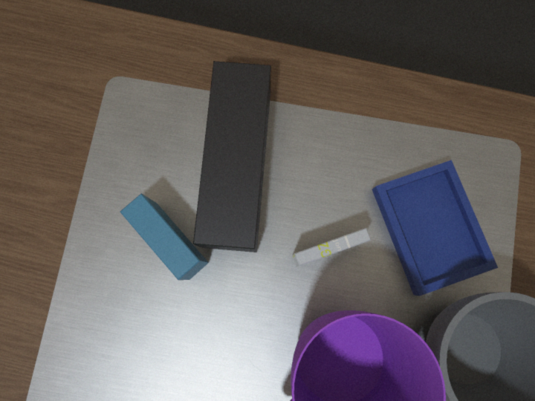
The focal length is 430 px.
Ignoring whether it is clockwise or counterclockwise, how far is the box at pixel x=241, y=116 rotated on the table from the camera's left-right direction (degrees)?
85
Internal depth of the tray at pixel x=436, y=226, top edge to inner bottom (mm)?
9
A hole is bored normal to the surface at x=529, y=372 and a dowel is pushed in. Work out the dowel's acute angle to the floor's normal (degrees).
73
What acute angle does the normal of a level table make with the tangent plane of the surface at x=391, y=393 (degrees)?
6
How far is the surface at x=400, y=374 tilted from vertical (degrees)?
6
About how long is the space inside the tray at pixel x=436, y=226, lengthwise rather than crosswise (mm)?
84
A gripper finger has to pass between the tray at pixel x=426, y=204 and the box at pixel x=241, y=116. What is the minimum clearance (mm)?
96
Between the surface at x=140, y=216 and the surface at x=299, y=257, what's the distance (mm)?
125
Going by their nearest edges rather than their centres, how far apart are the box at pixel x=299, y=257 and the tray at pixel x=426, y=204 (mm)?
27
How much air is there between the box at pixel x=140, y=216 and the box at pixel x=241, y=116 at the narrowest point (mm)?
4
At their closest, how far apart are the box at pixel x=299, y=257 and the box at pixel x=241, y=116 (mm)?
30
